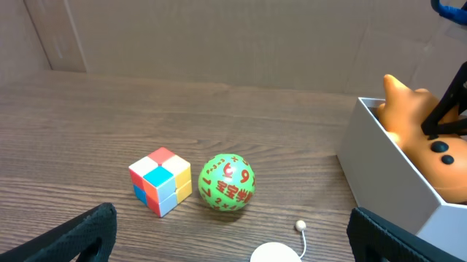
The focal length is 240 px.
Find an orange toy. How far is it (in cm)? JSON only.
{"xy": [436, 155], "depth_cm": 24.1}
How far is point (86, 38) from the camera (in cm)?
55.9
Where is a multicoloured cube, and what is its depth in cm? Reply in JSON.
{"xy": [161, 171], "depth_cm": 26.1}
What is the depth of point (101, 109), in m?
0.465
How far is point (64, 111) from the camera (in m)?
0.452
